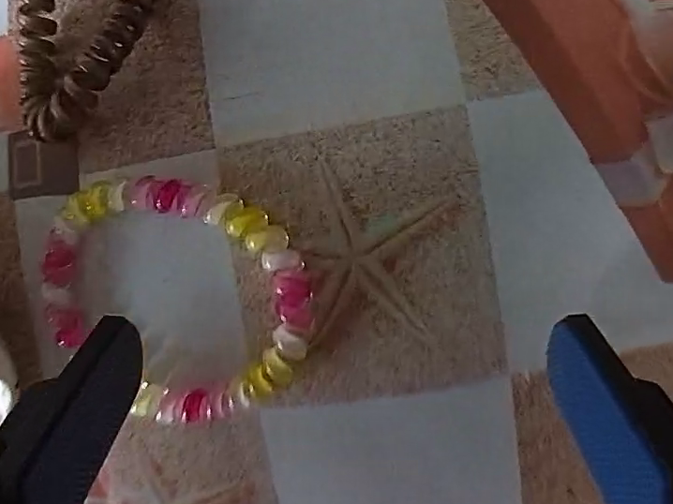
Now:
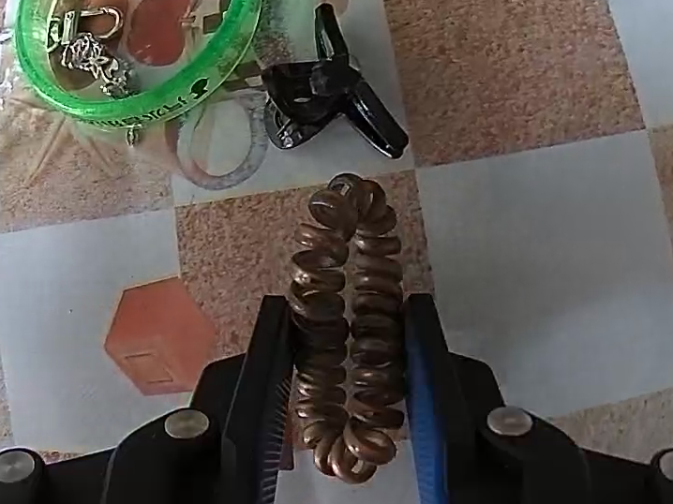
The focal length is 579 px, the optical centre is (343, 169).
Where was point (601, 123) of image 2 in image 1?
out of view
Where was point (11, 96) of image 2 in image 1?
out of view
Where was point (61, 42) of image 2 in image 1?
out of view
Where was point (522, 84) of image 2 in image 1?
out of view
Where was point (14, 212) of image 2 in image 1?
out of view
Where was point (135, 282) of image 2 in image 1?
out of view
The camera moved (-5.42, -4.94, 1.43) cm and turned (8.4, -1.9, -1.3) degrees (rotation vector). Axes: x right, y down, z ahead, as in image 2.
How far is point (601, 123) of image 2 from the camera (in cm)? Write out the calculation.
In image 1: out of view, so can't triangulate
Depth ≈ 13.8 cm
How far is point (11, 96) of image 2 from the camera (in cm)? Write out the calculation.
In image 1: out of view, so can't triangulate
Depth ≈ 16.6 cm
